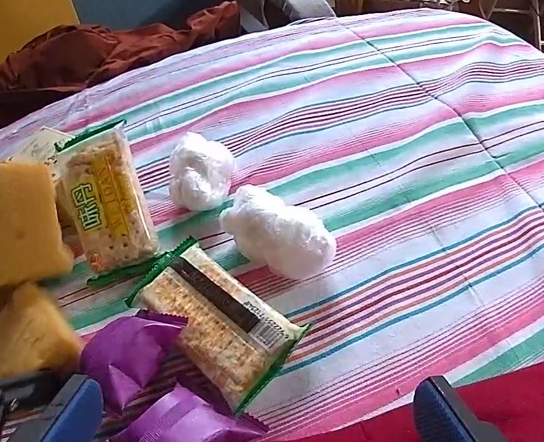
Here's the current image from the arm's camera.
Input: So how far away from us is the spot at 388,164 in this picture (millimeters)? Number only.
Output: 303
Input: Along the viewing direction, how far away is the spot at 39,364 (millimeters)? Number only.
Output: 193
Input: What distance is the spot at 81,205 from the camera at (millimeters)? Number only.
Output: 252
